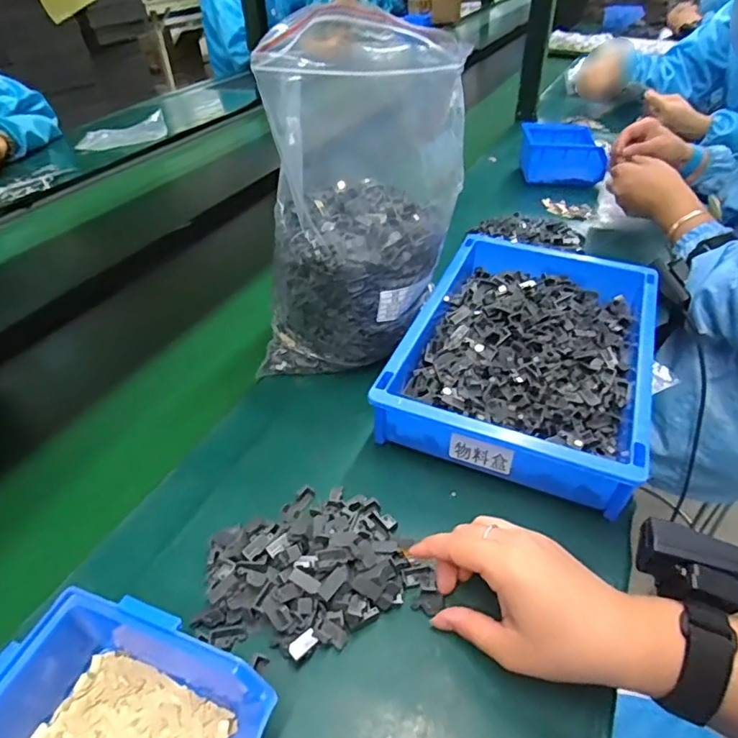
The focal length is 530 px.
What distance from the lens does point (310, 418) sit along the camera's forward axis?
0.490 meters

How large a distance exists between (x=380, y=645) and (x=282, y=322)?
1.014 feet

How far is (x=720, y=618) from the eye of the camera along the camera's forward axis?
295 millimetres

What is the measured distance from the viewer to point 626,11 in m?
2.238

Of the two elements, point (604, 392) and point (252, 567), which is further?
point (604, 392)

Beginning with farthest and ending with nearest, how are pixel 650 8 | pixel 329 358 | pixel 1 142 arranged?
pixel 650 8, pixel 1 142, pixel 329 358

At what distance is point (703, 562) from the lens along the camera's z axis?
31.5cm

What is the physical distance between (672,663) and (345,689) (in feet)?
0.608

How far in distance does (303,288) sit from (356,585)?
252 millimetres

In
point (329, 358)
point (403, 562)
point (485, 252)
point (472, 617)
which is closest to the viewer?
point (472, 617)

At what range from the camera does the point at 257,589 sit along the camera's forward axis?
0.354 meters

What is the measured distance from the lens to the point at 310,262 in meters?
0.453

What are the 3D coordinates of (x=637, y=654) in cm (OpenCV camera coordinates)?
(14.6, 15.5, 29.1)

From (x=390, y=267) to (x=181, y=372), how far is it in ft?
1.003

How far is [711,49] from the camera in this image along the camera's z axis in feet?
4.182

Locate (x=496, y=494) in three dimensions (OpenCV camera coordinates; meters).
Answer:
(0.105, 0.103, 0.438)

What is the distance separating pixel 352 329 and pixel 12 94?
4.059 ft

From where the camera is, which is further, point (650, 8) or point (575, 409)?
point (650, 8)

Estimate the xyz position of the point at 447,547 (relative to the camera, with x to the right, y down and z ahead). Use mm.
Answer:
(50, 114, 343)

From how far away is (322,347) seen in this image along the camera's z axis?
1.701 ft

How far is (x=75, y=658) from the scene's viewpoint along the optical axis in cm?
32.9

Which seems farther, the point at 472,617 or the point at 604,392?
the point at 604,392

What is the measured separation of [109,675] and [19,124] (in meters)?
1.264
